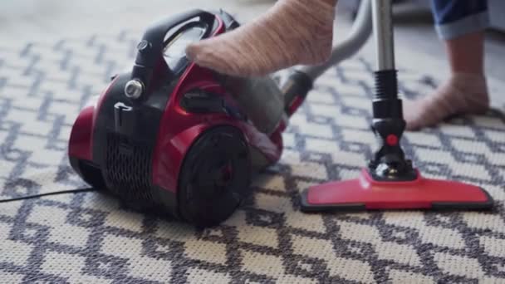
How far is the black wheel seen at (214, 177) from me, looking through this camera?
4.8 feet

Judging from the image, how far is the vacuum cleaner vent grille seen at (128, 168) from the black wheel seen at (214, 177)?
0.4 feet

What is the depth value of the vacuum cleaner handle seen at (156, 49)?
4.7 feet

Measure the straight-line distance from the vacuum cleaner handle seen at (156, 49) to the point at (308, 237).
1.2 feet

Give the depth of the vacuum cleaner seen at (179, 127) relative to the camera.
4.7 feet

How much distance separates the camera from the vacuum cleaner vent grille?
4.8 feet

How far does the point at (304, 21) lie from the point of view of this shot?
4.8 feet

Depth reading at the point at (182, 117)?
4.7 feet

